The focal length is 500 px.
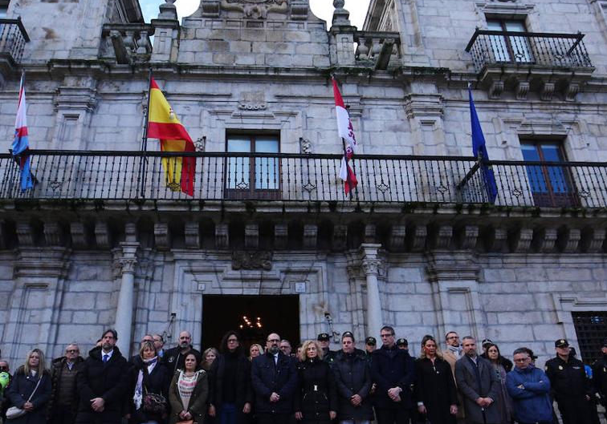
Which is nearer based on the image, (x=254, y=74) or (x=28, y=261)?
(x=28, y=261)

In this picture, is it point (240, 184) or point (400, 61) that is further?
point (400, 61)

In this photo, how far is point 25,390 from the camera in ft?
20.1

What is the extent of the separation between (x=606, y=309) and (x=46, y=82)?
12.9 meters

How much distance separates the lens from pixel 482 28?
13774mm

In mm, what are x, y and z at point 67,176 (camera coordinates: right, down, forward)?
(-4901, -727, 9883)

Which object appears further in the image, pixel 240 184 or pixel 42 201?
pixel 240 184

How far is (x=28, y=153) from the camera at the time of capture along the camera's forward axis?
9300 mm

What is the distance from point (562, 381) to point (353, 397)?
330 cm

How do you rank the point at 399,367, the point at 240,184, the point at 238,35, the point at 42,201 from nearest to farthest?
the point at 399,367 → the point at 42,201 → the point at 240,184 → the point at 238,35

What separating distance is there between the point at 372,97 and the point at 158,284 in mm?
6543

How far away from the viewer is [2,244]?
362 inches

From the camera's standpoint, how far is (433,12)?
45.0ft

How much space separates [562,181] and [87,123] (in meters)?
10.6

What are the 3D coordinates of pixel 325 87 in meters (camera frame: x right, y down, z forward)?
(0.49, -2.96, 11.98)

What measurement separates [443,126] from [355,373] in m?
7.36

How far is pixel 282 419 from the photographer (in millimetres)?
5814

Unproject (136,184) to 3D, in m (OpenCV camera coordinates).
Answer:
(-3.46, -0.56, 10.03)

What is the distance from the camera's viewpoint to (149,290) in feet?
30.7

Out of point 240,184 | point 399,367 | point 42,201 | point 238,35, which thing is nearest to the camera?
point 399,367

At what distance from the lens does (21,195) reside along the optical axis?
370 inches

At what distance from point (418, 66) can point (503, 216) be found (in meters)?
4.17

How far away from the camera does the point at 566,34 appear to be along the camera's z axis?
13.5 m
